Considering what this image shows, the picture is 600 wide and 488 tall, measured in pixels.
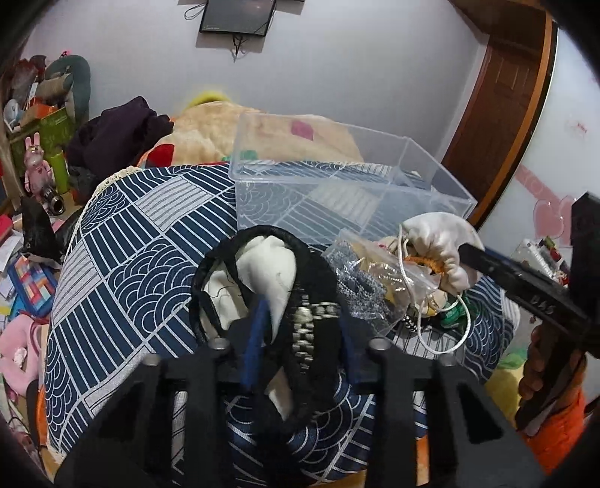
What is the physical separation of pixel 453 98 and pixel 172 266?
2.434m

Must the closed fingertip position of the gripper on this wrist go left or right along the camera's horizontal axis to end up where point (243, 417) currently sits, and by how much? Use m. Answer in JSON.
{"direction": "left", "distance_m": 0.033}

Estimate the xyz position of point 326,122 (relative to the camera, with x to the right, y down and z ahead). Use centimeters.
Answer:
(3.4, -15.8, 27.2)

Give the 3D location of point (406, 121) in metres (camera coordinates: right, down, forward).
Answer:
(0.894, -1.028, 1.601)

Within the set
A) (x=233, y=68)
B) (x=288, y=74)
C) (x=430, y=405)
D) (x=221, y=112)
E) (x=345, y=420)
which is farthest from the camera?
(x=288, y=74)

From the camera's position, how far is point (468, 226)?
16.4cm

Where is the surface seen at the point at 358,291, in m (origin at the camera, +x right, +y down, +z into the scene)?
(0.032, 0.026, 0.122)

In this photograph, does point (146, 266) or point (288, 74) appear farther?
point (288, 74)

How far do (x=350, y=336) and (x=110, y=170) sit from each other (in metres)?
0.638

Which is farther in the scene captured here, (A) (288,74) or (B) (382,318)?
(A) (288,74)

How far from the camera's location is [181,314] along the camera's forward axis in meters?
0.144

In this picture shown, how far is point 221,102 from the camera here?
66.9 cm

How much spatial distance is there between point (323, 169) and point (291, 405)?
29.6 centimetres

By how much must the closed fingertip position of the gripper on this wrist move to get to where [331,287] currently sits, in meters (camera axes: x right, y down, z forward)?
(0.016, -0.013, -0.017)

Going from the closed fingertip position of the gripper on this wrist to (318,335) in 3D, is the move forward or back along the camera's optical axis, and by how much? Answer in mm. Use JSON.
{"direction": "back", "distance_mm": 35}

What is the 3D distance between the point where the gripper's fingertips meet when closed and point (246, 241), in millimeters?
48

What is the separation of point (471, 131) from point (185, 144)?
225.8 centimetres

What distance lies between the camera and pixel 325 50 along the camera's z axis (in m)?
1.086

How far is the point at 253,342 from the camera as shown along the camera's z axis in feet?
0.260

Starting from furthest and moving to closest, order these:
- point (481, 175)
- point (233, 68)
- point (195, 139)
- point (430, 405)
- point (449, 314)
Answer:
point (481, 175) > point (233, 68) > point (195, 139) > point (449, 314) > point (430, 405)

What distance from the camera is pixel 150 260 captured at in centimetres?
16.6

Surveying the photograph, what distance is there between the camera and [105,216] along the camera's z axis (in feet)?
0.610

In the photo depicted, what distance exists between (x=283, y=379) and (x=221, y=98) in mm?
1524

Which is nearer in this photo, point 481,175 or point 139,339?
point 139,339

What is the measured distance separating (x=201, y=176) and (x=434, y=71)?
2090 mm

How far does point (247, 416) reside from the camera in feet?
0.344

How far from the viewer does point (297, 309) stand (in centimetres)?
10.4
